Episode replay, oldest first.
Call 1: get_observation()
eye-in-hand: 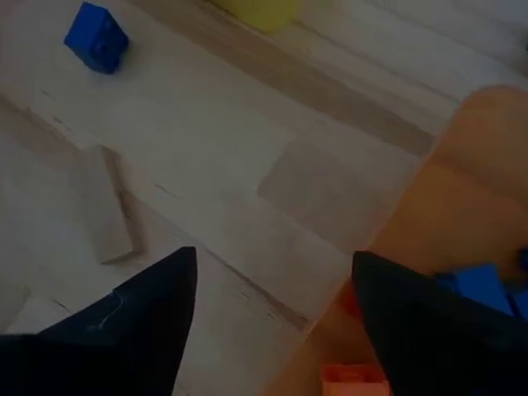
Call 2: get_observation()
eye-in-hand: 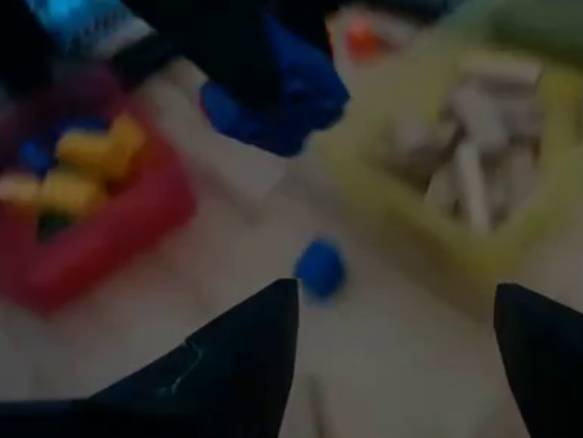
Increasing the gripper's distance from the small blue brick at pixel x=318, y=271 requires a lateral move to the right.
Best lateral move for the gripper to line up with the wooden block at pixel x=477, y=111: right.
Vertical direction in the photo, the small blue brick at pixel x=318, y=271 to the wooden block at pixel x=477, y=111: up.
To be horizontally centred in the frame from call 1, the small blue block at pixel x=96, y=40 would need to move right.
